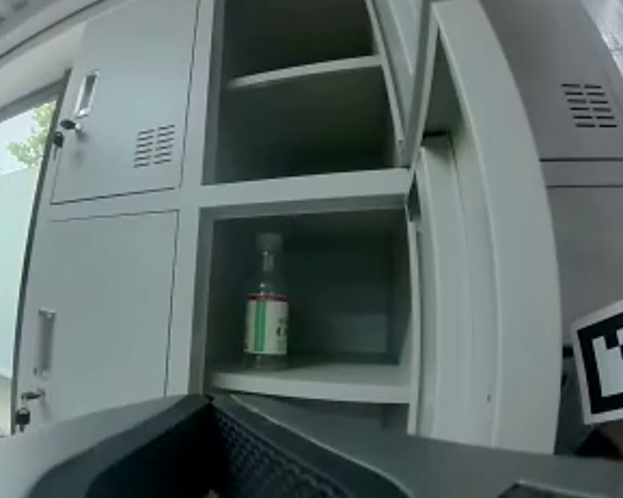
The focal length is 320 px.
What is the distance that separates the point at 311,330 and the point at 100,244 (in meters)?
0.45

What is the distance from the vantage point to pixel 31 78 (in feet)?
4.57

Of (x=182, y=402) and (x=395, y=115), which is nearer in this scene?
(x=182, y=402)

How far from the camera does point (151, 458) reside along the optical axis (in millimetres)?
70

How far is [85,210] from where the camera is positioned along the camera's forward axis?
1.352 ft

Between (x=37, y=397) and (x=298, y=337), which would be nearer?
(x=37, y=397)

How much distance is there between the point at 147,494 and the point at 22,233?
2018 millimetres

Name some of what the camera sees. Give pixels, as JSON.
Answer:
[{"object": "door", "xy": [496, 242]}]

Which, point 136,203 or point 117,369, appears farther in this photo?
point 136,203

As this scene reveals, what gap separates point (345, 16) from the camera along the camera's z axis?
22.51 inches

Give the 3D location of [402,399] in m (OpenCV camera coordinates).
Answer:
(0.111, 0.173, 0.375)

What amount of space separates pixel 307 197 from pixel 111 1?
1666mm

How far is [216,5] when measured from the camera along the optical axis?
466 millimetres

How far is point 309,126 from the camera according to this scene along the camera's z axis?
0.59m

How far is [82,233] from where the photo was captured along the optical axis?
405mm

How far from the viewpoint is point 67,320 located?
0.38 m

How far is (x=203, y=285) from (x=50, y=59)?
1986mm

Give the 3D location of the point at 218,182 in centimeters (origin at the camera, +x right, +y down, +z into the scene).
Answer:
(-12.5, -9.3, 43.1)
